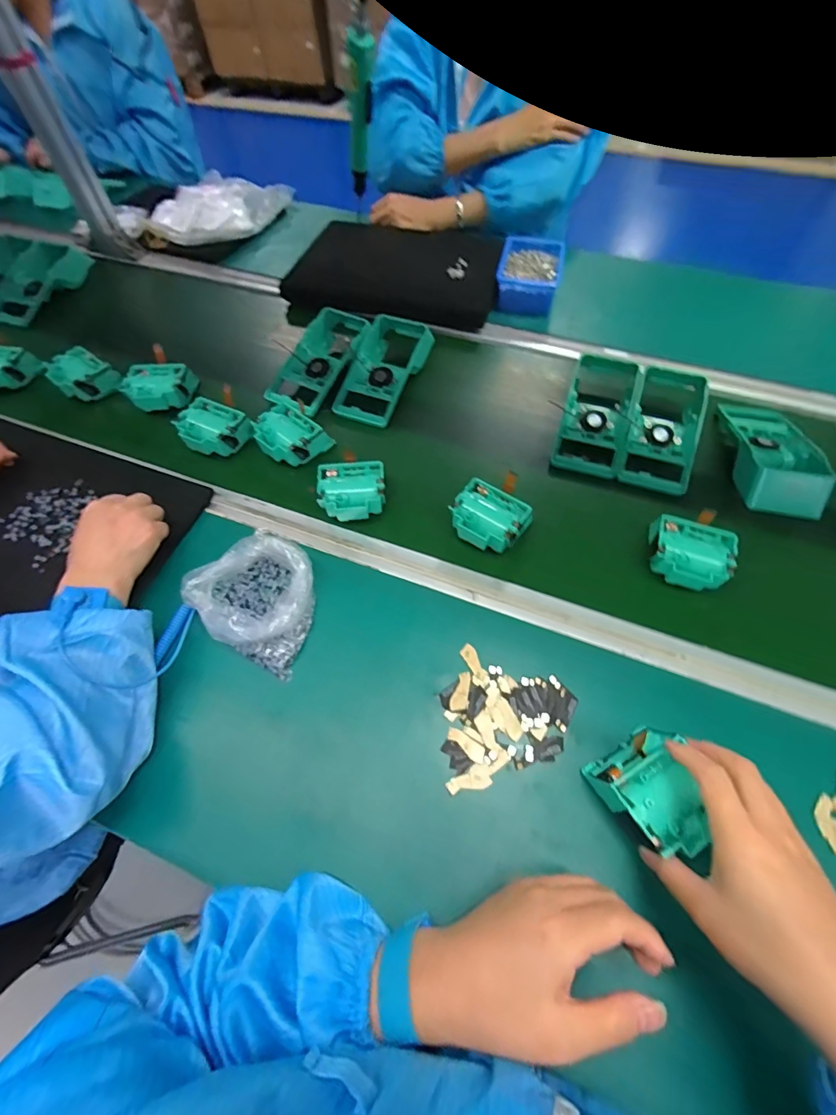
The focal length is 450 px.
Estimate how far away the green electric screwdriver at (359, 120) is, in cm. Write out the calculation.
Edge pixels: (359, 24), (359, 197)
Real size across the view ≈ 26.4 cm
Apparent size = 197 − 24 = 173 px
Depth = focal length × real size ÷ apparent size = 450 × 26.4 ÷ 173 = 68.7 cm
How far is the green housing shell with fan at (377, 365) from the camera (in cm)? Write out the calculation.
Edge pixels: (405, 319), (359, 423)
Real size across the view ≈ 16.0 cm
Apparent size = √((405 − 359)² + (423 − 319)²) = 114 px
Depth = focal length × real size ÷ apparent size = 450 × 16.0 ÷ 114 = 63.2 cm
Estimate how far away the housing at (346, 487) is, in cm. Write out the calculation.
Edge pixels: (315, 490), (385, 490)
Real size across the view ≈ 8.0 cm
Apparent size = 385 − 315 = 70 px
Depth = focal length × real size ÷ apparent size = 450 × 8.0 ÷ 70 = 51.4 cm
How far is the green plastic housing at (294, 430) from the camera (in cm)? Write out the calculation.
Edge pixels: (259, 415), (315, 458)
Real size across the view ≈ 9.0 cm
Apparent size = √((315 − 259)² + (458 − 415)²) = 71 px
Depth = focal length × real size ÷ apparent size = 450 × 9.0 ÷ 71 = 57.0 cm
